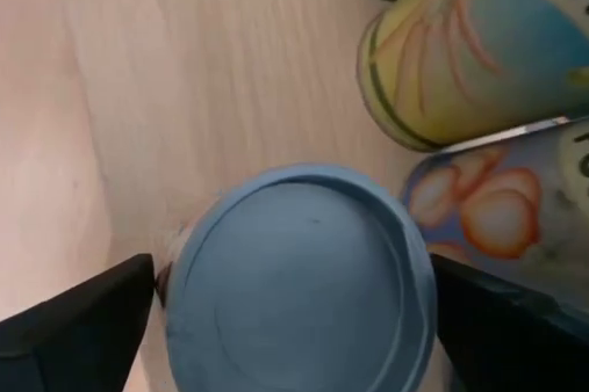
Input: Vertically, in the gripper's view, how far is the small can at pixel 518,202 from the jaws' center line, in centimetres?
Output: Up: 1.7cm
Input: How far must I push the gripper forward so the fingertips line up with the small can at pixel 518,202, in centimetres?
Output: Roughly 1.0cm
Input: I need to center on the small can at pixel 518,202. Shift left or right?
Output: Right
